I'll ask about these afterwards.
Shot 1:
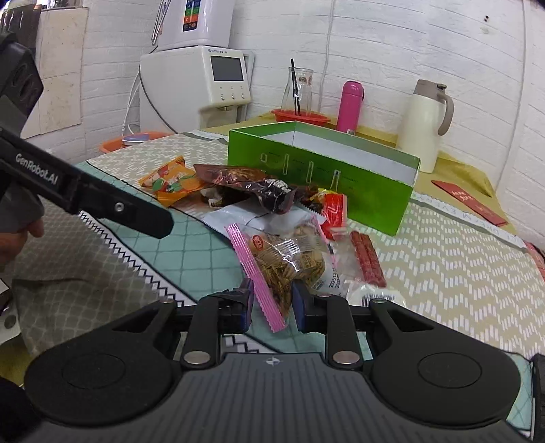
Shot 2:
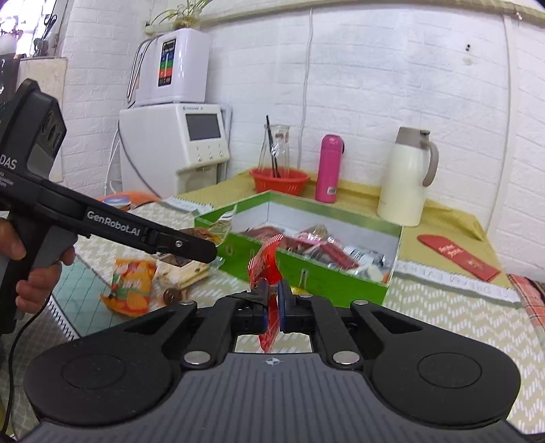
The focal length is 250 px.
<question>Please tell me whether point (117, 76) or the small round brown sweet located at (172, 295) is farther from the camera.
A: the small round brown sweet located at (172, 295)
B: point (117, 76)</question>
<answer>B: point (117, 76)</answer>
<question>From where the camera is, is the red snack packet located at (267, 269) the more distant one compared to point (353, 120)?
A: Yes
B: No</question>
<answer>B: No</answer>
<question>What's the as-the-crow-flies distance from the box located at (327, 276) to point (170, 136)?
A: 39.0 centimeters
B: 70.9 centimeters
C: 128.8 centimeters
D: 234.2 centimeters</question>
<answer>B: 70.9 centimeters</answer>
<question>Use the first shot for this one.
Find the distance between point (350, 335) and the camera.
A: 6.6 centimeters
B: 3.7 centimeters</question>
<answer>A: 6.6 centimeters</answer>
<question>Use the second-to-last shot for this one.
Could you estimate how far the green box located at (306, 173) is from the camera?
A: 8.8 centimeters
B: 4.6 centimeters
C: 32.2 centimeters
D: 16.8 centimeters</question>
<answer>C: 32.2 centimeters</answer>
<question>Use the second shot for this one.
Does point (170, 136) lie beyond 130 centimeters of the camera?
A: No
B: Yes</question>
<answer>A: No</answer>
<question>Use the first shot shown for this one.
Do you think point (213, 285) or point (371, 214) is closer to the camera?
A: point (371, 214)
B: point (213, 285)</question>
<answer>B: point (213, 285)</answer>
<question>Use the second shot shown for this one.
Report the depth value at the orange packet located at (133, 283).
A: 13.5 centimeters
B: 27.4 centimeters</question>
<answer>B: 27.4 centimeters</answer>
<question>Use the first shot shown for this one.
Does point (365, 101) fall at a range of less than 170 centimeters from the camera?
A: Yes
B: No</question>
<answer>A: Yes</answer>
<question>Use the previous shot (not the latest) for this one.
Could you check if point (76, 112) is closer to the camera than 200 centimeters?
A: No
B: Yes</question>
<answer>B: Yes</answer>
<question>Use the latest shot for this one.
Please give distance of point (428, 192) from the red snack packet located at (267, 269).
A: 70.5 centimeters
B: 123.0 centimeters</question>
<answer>A: 70.5 centimeters</answer>
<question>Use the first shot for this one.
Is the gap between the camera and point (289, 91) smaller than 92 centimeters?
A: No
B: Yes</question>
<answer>B: Yes</answer>
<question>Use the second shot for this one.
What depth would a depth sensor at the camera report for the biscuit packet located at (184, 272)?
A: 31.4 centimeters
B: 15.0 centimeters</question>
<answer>A: 31.4 centimeters</answer>
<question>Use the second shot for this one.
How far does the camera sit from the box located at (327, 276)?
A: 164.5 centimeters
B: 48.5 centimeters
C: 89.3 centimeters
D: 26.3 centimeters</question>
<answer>D: 26.3 centimeters</answer>
